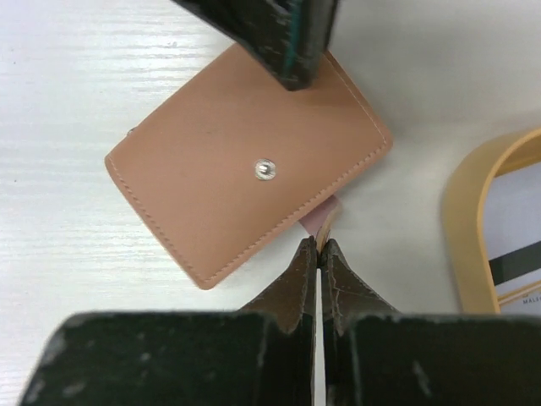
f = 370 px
Jaw opening for the card holder at (247, 148)?
A) 73 millimetres
B) 25 millimetres
C) 15 millimetres
D) 43 millimetres
Answer: A
Tell me the distance from the viewpoint to the card holder at (247, 148).
A) 150 millimetres
B) 287 millimetres
Answer: A
What's the span of the card holder at (247, 148) along its longest direction?
A) 187 millimetres
B) 56 millimetres
C) 31 millimetres
D) 103 millimetres
Answer: D
